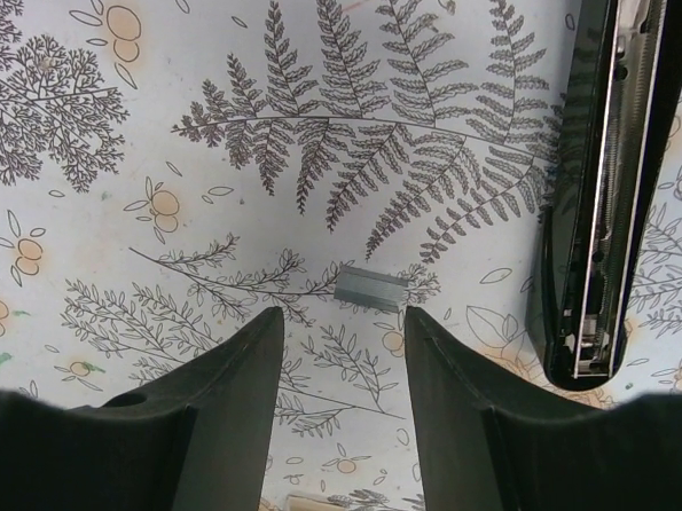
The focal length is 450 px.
Prompt: What is the depth value of the stapler at (608, 174)? Tell me briefly.
Response: Roughly 130 mm.

Prompt: I need the actual distance from the spot at pixel (32, 124) to the stapler at (608, 174), not the on-screen one. Tell me briefly.
Response: They're about 190 mm apart.

Prompt: Is the camera more than 200 mm away from the spot at pixel (537, 393)?
Response: No.

Prompt: Which sits closer to the camera, the spot at pixel (459, 42) or the spot at pixel (71, 175), in this frame? Tell me briefly.
Response: The spot at pixel (459, 42), by the look of it.

Prompt: What's the camera depth reading for the spot at pixel (36, 342)? Tell me briefly.
Response: The camera is 197 mm from the spot at pixel (36, 342).

Prompt: How far away from the viewer does the spot at pixel (178, 207) sit? Tell me briefly.
Response: About 169 mm.

Prompt: Which is further off, the spot at pixel (406, 446) or the spot at pixel (32, 124)? Tell me briefly.
Response: That would be the spot at pixel (406, 446).

